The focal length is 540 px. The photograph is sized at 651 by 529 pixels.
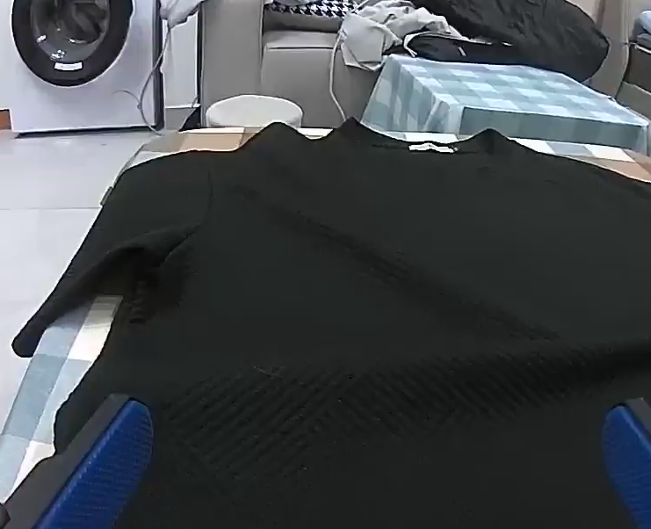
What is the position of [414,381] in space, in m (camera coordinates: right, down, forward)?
(0.054, 0.073, 0.329)

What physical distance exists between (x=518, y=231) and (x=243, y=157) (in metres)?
0.323

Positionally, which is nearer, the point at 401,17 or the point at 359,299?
the point at 359,299

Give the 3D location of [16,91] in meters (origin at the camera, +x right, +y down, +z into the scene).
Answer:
(-1.412, -0.756, 2.074)

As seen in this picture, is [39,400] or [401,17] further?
[401,17]

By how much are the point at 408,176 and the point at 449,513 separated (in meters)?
0.432

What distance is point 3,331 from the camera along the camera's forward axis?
116.6 centimetres

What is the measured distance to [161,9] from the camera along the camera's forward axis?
1.888 metres

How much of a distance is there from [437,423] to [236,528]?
13.5cm

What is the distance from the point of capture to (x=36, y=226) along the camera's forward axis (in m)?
1.574

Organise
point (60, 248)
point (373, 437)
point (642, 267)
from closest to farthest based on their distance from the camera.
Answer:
point (373, 437) < point (642, 267) < point (60, 248)

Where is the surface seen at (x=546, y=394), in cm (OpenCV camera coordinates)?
(14.6, 8.8, 33.4)

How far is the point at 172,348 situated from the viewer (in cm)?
35.4

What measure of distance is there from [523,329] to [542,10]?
6.326 feet

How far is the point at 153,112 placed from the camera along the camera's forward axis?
214.6 cm

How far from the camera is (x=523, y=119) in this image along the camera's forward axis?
135.8 cm

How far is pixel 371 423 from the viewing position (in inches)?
12.14

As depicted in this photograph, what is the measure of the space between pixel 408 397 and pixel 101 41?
2130 mm

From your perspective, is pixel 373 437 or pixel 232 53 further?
pixel 232 53

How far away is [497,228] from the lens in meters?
0.530

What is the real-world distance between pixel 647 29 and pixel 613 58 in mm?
276

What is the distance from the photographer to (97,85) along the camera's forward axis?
2.076 meters

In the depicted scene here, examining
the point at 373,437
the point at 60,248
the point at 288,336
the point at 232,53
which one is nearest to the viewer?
the point at 373,437
